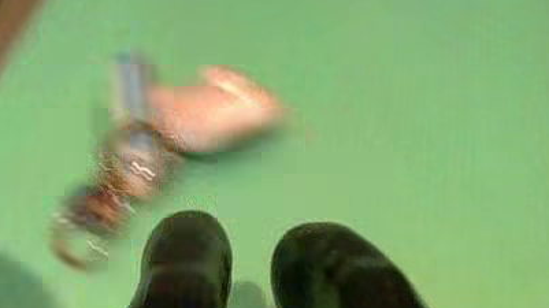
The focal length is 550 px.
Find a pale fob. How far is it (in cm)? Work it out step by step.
Position in the image: (207, 118)
Edge pixels: (160, 129), (264, 89)
Apparent size = sqrt((264 - 160)**2 + (129 - 89)**2) = 111 px
True size ~ 3.9 cm
Depth = focal length * true size / apparent size = 550 * 3.9 / 111 = 19.3 cm
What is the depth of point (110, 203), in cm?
19.1
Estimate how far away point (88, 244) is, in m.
0.19
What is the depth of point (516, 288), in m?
0.17
